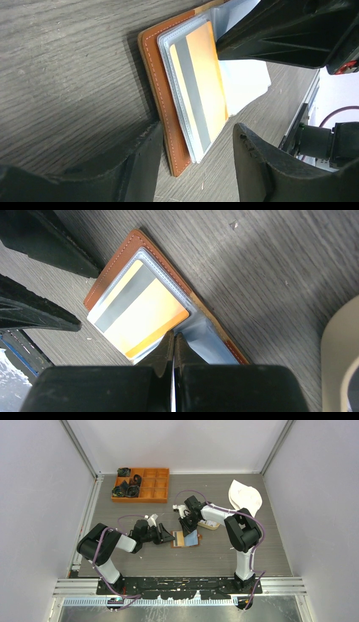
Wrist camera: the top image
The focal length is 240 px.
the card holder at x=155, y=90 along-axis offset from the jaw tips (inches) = 0.4
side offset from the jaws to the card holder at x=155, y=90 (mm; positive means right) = -23
